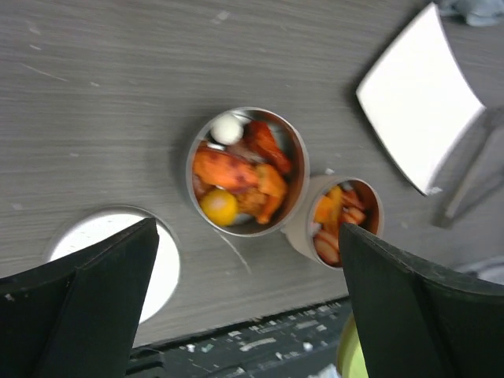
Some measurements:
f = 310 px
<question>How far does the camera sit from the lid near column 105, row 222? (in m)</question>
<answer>Somewhere near 0.310 meters.</answer>
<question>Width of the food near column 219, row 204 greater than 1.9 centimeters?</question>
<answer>yes</answer>
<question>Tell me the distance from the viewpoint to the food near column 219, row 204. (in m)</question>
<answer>It's 0.328 meters away.</answer>
